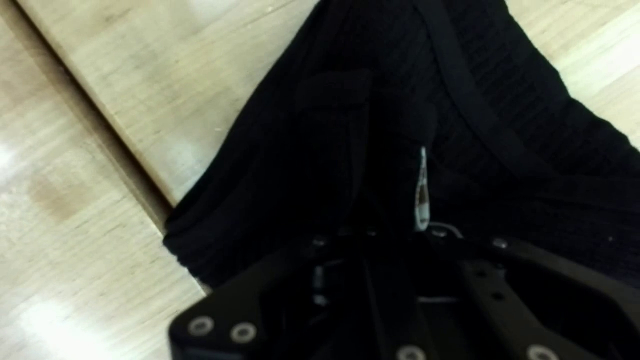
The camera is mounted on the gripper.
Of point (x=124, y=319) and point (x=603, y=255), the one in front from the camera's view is point (x=603, y=255).
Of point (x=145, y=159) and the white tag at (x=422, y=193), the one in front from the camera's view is the white tag at (x=422, y=193).
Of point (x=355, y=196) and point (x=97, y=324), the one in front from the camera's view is point (x=355, y=196).
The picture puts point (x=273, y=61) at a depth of 176 millimeters.
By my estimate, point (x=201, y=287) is 190 millimeters from the camera.
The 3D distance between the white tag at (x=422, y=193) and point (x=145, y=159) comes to 131 millimeters.
